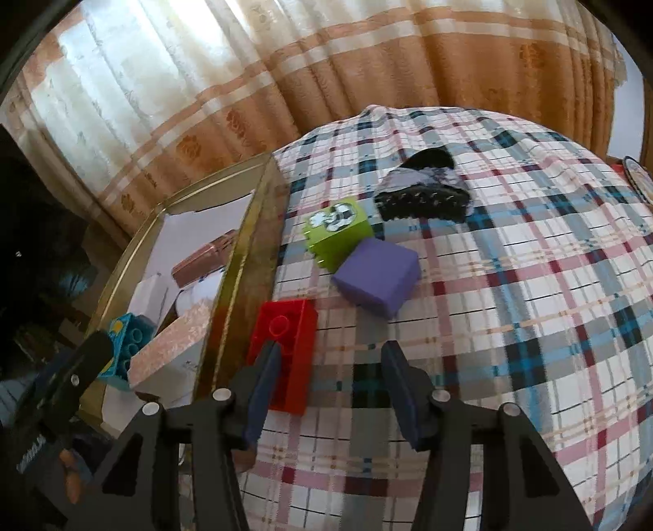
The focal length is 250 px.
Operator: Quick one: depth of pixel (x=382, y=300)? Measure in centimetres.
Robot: about 12.5cm
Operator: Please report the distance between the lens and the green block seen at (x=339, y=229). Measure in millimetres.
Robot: about 152mm
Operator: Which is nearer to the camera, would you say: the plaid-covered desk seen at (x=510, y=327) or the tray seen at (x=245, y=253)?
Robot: the plaid-covered desk
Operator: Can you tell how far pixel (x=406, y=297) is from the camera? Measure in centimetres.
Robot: about 14.0cm
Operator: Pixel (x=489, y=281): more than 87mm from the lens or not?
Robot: yes
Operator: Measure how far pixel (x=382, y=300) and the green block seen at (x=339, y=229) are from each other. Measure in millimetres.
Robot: about 54mm
